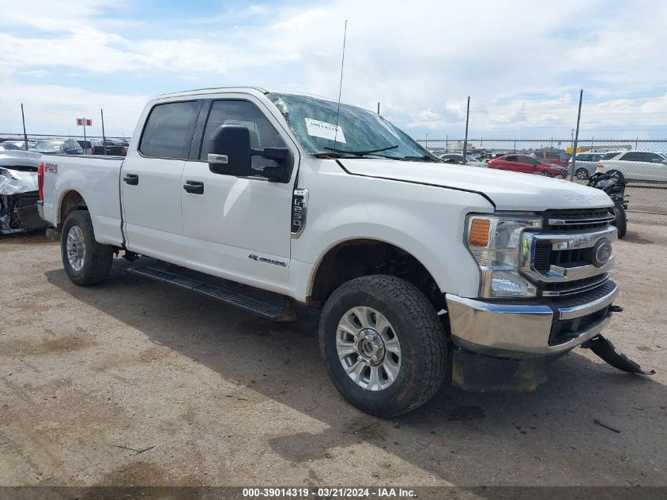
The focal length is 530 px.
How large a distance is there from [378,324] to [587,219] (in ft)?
4.47

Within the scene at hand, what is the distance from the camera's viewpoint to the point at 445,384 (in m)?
3.84

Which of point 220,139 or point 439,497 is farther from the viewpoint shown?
point 220,139

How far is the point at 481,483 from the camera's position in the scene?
2686 mm

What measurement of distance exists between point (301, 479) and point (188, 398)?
117 cm

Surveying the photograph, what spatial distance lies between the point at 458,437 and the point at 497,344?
2.23ft

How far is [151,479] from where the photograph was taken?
2652 mm

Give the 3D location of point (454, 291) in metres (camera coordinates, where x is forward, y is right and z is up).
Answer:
(2.87, 0.65, -0.23)

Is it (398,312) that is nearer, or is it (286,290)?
(398,312)

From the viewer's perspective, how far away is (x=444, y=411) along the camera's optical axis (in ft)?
11.3

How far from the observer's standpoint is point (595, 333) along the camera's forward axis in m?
3.24

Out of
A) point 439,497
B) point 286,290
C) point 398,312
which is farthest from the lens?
point 286,290

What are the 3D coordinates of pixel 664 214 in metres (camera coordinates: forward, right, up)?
(13.12, 8.16, 0.88)

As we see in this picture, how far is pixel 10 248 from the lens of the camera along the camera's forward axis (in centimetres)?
833

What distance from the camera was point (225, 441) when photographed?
301 centimetres

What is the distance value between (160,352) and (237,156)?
1.82 metres

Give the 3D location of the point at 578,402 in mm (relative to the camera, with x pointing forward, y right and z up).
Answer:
(3628, 1668, -1040)

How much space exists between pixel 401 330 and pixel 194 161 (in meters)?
2.38

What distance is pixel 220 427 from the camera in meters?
3.15

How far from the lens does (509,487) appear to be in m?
2.65

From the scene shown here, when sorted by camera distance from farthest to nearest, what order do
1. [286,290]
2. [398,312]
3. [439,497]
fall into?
1. [286,290]
2. [398,312]
3. [439,497]

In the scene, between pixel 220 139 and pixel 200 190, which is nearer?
pixel 220 139

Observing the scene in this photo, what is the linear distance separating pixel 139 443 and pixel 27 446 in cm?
59
